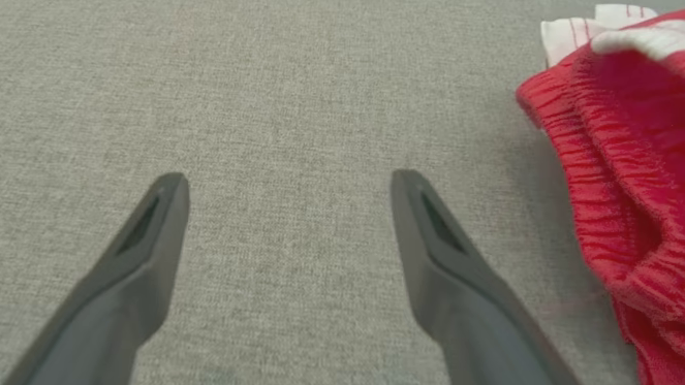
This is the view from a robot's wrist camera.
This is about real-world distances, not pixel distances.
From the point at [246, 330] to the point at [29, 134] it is 0.124 m.
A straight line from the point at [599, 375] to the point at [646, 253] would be 0.039 m long.
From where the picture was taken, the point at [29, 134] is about 0.194 m away.
